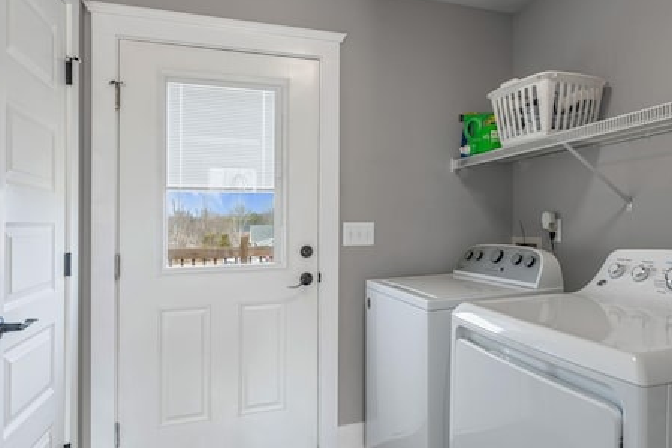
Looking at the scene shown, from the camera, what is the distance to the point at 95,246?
2.06 m

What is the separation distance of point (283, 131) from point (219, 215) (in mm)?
493

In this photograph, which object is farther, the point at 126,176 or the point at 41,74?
the point at 126,176

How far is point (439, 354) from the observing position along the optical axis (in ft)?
5.45

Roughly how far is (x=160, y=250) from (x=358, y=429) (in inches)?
50.3

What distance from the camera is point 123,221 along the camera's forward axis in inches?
82.8

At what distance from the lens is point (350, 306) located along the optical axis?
2.32 meters

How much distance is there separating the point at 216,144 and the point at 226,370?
3.38ft

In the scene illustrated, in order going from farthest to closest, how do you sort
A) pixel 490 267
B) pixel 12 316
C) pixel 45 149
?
pixel 490 267 > pixel 45 149 > pixel 12 316

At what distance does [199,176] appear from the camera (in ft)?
7.15

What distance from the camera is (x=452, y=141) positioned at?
2.47 metres

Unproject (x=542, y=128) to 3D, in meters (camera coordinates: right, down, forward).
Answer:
(0.83, -0.38, 1.80)

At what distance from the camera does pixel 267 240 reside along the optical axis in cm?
226

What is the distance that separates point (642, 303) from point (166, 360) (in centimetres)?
189

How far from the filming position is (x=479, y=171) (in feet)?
8.20

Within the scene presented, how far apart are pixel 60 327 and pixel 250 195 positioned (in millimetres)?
895

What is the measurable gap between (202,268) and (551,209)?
169cm

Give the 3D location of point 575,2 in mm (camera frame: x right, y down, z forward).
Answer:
(1113, -1025, 2087)

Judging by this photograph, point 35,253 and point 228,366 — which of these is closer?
point 35,253

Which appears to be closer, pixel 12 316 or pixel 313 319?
pixel 12 316

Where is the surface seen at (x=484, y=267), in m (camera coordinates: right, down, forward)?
(0.71, 0.21, 2.14)

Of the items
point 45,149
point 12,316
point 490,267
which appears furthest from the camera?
point 490,267

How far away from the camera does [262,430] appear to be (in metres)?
2.23
